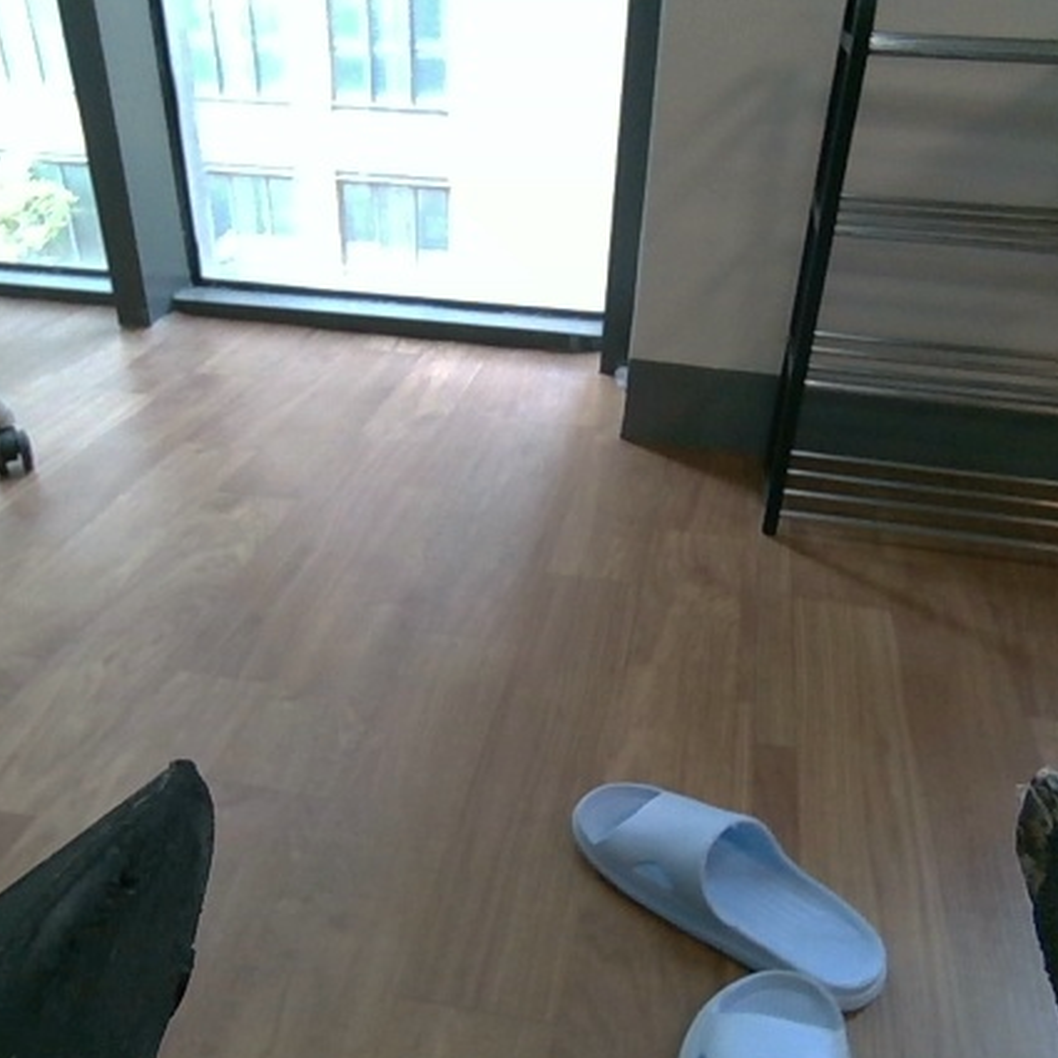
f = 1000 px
<question>If the slipper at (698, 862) were pushed a little toward the right edge of the frame, would it get farther from the centre?</question>
<answer>yes</answer>
<question>Suppose the slipper gets nudged to the left in the picture; would it end up more centred?</question>
<answer>yes</answer>
